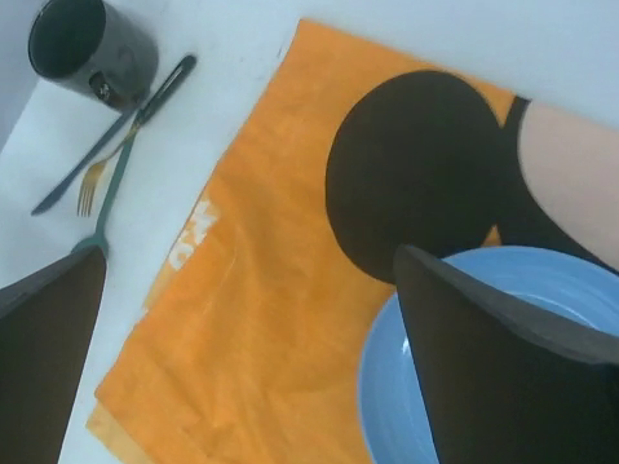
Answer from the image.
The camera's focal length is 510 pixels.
Prompt: Do the jaws appear to the left of the black cup?
a. Yes
b. No
Response: b

Prompt: I need the blue plate at [567, 286] at the black cup. Do I move it left or right in the picture?
a. right
b. left
Response: b

Prompt: To reach where the black cup sits, must the blue plate at [567, 286] move closer to the camera or farther from the camera?
a. closer
b. farther
Response: b

Prompt: Direction in the image for moving the blue plate at [567, 286] to the black cup? Choose up or down.
a. down
b. up
Response: b

